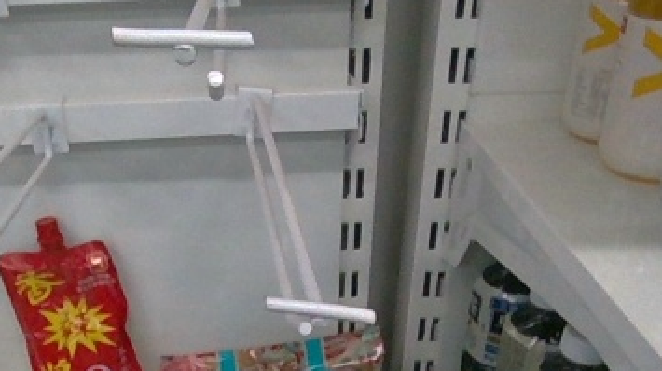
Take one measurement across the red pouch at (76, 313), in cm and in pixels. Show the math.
Physical size ≈ 9.2 cm
Edges: (22, 331), (125, 298)
Size in the image = sqrt((125 - 22)^2 + (331 - 298)^2) = 108 px
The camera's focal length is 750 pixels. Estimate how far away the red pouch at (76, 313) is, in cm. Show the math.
Distance from the camera = focal length * physical size / size in the image = 750 * 9.2 / 108 = 63.9 cm
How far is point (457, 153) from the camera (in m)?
0.598
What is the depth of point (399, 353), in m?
0.712
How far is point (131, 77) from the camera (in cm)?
53.5
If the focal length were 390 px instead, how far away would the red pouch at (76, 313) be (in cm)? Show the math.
Distance from the camera = focal length * physical size / size in the image = 390 * 9.2 / 108 = 33.2 cm
